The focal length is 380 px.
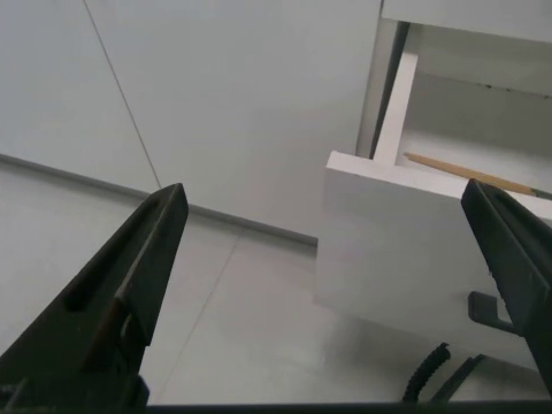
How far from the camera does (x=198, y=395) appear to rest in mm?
651

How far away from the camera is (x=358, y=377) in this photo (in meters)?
0.653

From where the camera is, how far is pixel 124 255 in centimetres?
9.3

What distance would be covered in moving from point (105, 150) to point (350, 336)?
1.914 ft

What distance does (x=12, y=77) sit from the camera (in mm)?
665

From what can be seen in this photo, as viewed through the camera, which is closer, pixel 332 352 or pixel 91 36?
pixel 91 36

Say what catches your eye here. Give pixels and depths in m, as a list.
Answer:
- drawer (450, 253): 0.277 m

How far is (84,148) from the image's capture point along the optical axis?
75.3 cm

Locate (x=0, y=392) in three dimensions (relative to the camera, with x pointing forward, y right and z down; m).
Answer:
(0.064, -0.046, 0.031)

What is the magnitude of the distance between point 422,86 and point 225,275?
52.0 centimetres

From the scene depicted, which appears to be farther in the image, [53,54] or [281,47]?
[53,54]

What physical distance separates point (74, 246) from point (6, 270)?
13.8cm

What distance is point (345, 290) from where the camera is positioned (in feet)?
1.191

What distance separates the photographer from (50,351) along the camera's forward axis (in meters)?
0.070

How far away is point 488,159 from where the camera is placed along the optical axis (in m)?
0.496

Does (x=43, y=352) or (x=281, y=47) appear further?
(x=281, y=47)

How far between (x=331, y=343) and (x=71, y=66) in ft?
2.093

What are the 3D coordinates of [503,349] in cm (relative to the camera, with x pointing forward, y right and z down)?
(34.6, 21.8, 13.7)
